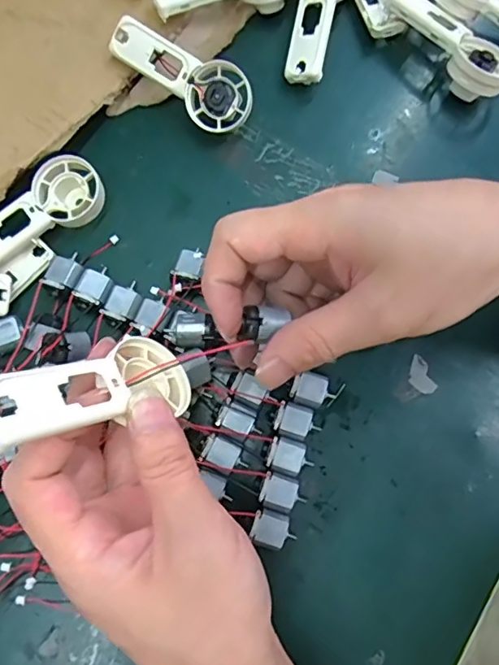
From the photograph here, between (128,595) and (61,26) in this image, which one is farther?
(61,26)

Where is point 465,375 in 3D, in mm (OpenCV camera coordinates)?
(129, 25, 315)

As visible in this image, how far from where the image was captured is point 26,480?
18.5 cm

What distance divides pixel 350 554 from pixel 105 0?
0.375m

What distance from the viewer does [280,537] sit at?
283mm

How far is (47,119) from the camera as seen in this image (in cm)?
32.0

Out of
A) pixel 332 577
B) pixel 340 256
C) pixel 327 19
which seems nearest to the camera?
pixel 340 256

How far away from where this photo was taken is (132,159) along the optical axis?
1.106ft

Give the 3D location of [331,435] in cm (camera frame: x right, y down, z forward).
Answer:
(4.8, 6.0, 30.8)

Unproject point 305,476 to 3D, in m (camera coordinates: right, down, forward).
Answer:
(0.032, 0.083, 0.303)

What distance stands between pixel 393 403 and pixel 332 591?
11.1cm

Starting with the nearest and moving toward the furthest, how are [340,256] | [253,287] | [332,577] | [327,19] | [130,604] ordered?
1. [130,604]
2. [340,256]
3. [253,287]
4. [332,577]
5. [327,19]

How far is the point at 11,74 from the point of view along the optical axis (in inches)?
12.79

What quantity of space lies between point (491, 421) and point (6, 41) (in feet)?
1.233

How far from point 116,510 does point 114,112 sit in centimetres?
25.4

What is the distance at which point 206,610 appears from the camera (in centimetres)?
17.7

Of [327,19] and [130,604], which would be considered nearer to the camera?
[130,604]

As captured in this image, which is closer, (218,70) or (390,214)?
(390,214)

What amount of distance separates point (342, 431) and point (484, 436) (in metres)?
0.084

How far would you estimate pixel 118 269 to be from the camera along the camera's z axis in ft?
1.069

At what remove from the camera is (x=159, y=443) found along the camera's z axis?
20.0cm

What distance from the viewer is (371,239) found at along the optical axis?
197 mm

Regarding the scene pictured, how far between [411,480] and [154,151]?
0.838 feet
